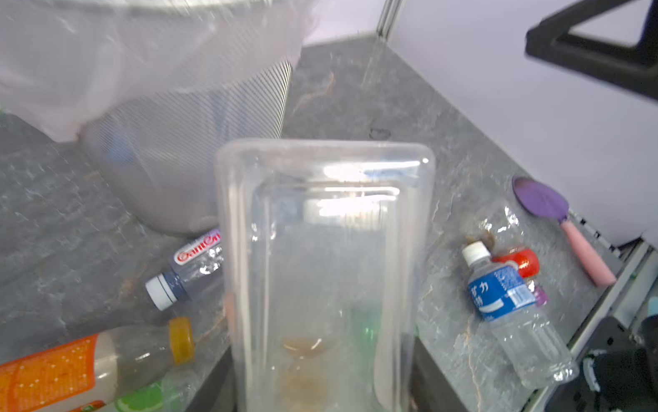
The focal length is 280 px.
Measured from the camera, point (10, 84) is 15.7 centimetres away.
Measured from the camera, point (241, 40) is 16.8 centimetres away.
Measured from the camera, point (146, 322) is 30.6 centimetres away.
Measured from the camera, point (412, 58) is 78.9 centimetres away.
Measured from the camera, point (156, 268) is 33.5 centimetres away.
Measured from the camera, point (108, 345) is 24.5 centimetres away.
